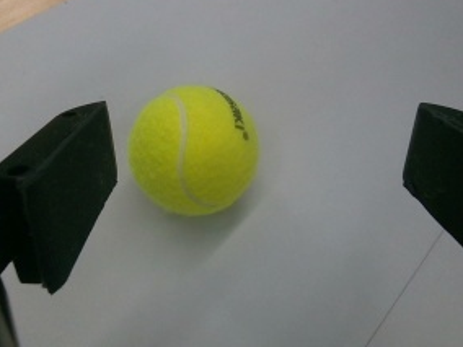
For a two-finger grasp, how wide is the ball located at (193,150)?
6.0 centimeters
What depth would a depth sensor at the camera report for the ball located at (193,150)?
15.5 centimeters
